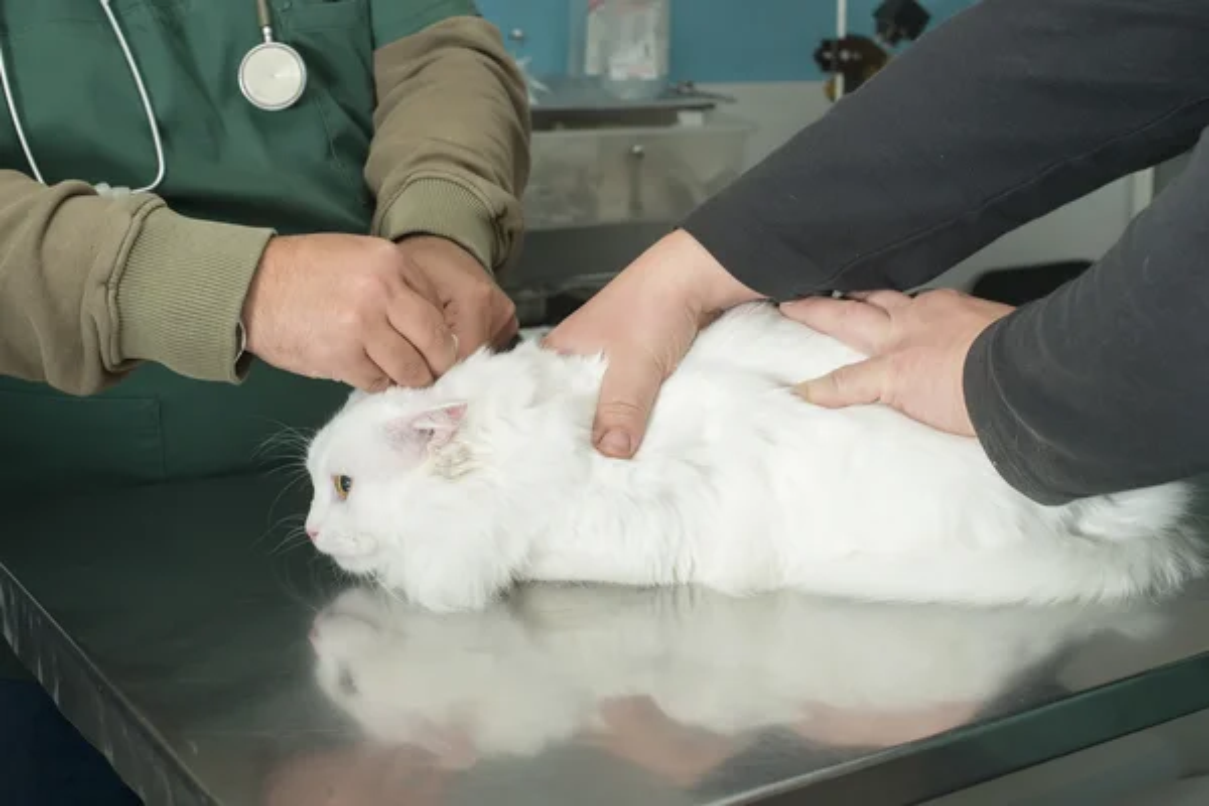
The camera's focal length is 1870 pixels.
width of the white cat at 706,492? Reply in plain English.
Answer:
Somewhere near 5.9 in.
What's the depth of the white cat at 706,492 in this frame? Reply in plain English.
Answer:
Close to 42.0 in.
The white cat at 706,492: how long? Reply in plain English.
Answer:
My estimate is 19.7 in.
